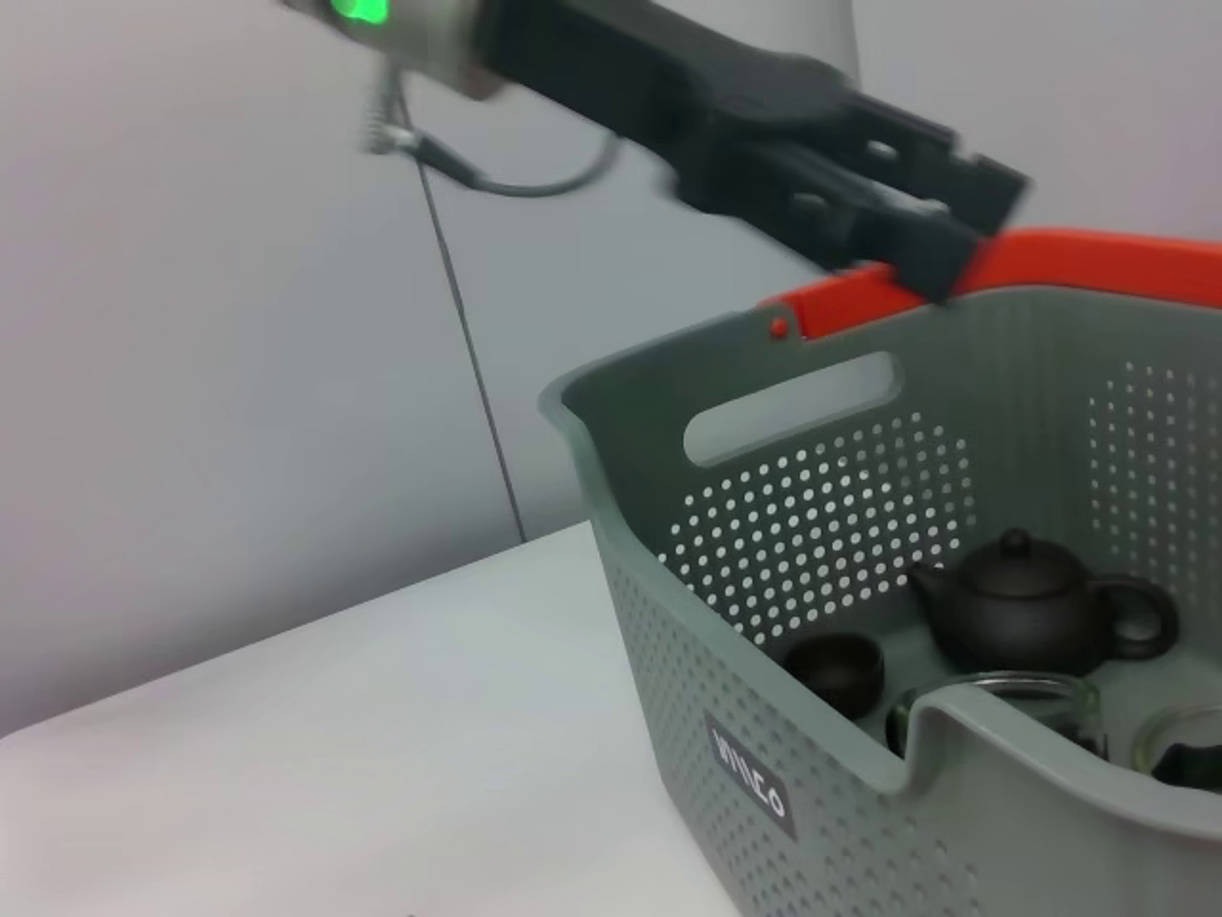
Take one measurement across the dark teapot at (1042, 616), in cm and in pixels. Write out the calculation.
True size ≈ 5.9 cm
Edges: (1041, 670), (1045, 542)
Apparent size = sqrt((1045 - 1041)^2 + (670 - 542)^2) = 128 px
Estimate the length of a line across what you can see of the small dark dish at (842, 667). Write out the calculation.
True size ≈ 4.3 cm
Edges: (809, 639), (880, 695)
Apparent size = sqrt((880 - 809)^2 + (695 - 639)^2) = 90 px
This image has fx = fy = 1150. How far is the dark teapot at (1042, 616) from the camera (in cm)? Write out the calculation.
Distance from the camera = focal length * true size / apparent size = 1150 * 5.9 / 128 = 53.0 cm
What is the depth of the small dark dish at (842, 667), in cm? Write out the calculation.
Distance from the camera = focal length * true size / apparent size = 1150 * 4.3 / 90 = 54.9 cm
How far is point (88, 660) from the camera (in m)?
0.75
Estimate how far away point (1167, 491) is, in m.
0.50
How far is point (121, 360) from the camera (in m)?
0.70
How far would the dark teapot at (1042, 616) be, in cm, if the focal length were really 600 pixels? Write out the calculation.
Distance from the camera = focal length * true size / apparent size = 600 * 5.9 / 128 = 27.7 cm
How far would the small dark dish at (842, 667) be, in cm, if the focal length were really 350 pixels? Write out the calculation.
Distance from the camera = focal length * true size / apparent size = 350 * 4.3 / 90 = 16.7 cm
